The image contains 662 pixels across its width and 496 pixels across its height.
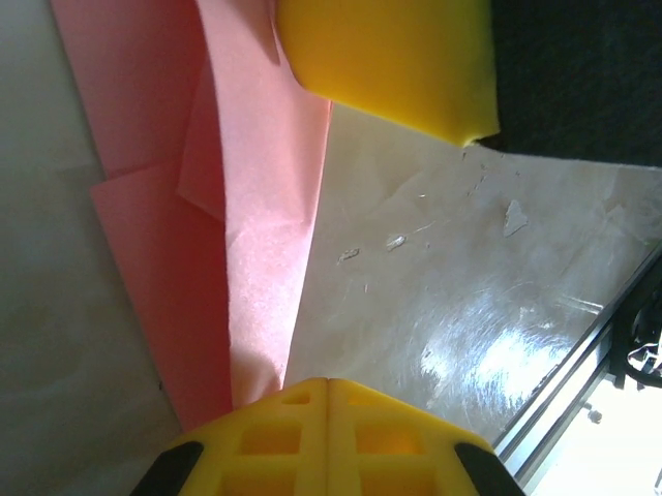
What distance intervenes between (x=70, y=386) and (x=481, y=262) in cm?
12.3

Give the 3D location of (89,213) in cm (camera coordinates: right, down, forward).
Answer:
(-3.7, -0.6, 6.4)

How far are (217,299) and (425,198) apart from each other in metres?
0.07

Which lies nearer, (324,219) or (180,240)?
(180,240)

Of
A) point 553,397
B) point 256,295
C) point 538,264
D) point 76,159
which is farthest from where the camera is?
point 553,397

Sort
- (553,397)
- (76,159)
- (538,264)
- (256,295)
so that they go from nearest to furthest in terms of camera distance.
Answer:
(76,159), (256,295), (538,264), (553,397)

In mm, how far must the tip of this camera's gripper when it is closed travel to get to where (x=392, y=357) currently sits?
34

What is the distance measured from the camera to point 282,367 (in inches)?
3.74

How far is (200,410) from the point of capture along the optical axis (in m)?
0.08

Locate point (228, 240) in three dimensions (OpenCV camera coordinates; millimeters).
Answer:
(-18, -2, 77)

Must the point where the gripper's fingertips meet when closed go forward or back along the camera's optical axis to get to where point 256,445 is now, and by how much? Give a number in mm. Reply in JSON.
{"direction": "back", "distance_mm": 21}

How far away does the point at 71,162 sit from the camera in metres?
0.06

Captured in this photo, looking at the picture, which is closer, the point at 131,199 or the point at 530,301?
the point at 131,199

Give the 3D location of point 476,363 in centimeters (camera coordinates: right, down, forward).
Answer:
(5.8, 4.3, 15.5)

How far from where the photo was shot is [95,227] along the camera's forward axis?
65mm

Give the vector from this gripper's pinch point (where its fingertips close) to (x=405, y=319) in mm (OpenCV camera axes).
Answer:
(24, -14, 28)

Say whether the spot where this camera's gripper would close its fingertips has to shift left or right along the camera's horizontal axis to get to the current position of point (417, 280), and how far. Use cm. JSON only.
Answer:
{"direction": "right", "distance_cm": 2.7}

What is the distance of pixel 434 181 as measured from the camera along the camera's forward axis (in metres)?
0.12

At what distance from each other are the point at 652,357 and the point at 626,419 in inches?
4.26

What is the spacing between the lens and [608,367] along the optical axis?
276 mm

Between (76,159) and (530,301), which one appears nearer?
(76,159)

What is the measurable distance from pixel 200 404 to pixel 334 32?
0.241 ft

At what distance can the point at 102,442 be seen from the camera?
7.3 centimetres

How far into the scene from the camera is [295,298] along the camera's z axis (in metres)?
0.09

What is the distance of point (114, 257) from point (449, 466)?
62mm

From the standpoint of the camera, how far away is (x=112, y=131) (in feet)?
0.21

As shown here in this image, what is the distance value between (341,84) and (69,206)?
0.153ft
